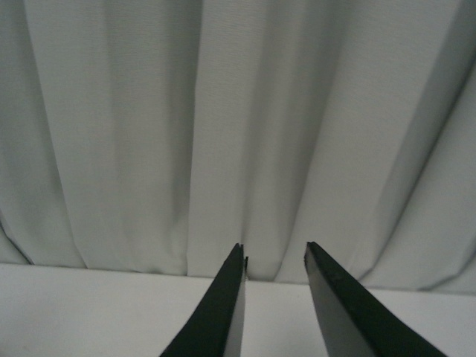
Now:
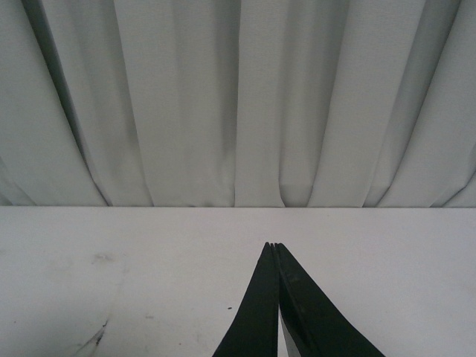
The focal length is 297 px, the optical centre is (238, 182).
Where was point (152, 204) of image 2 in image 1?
[85, 266]
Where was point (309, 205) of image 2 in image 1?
[276, 280]
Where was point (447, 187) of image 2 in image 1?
[437, 272]
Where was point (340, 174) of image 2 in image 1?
hidden
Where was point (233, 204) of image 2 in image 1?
[185, 273]
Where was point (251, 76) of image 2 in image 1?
[209, 135]
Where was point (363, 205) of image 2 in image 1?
hidden
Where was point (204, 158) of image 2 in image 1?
[150, 222]
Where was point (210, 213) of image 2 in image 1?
[155, 282]
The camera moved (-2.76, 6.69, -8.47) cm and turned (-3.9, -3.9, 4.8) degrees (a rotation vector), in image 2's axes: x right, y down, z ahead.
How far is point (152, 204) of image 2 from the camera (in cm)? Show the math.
In image 1: (85, 266)
Lens distortion: small
With the camera's turn undone = (85, 266) rotated by (3.9, 3.9, -4.8) degrees = (118, 253)
Parallax in y = 253 - 204 = 49 px
Pixels from centre = 253 - 182 = 71 px
Depth = (focal length × move down - pixels from centre × move ahead) / parallax = (297 × 6.69 - 71 × (-8.47)) / 49 = (1986.93 - (-601.37)) / 49 = 2588.3 / 49 = 52.8 cm
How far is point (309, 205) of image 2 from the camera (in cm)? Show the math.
In image 1: (276, 280)
Lens distortion: small
With the camera's turn undone = (276, 280) rotated by (3.9, 3.9, -4.8) degrees = (303, 255)
Parallax in y = 255 - 205 = 50 px
Pixels from centre = 255 - 182 = 73 px
Depth = (focal length × move down - pixels from centre × move ahead) / parallax = (297 × 6.69 - 73 × (-8.47)) / 50 = (1986.93 - (-618.31)) / 50 = 2605.24 / 50 = 52.1 cm
